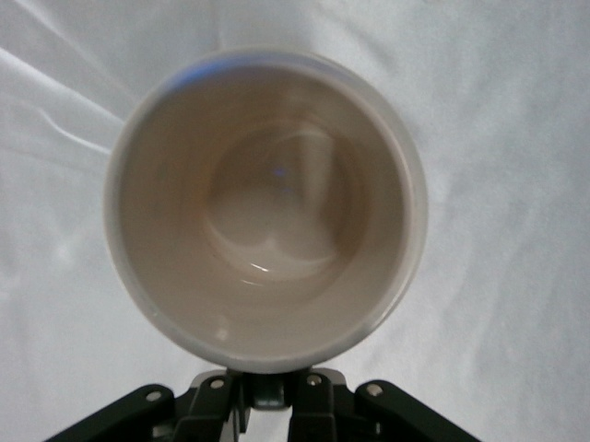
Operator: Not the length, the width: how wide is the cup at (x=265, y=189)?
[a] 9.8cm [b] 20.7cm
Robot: a
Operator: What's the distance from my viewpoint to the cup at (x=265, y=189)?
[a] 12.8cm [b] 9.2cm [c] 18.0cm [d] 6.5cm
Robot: c
